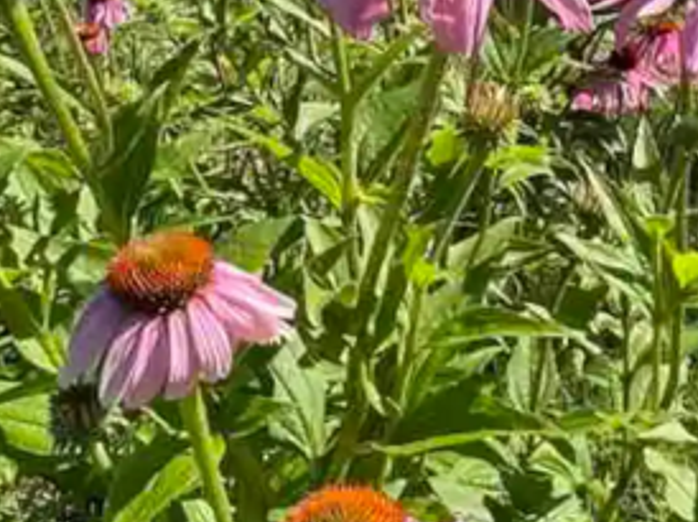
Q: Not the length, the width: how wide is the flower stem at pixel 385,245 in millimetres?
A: 6 mm
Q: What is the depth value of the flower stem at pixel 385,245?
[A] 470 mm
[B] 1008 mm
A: [A] 470 mm
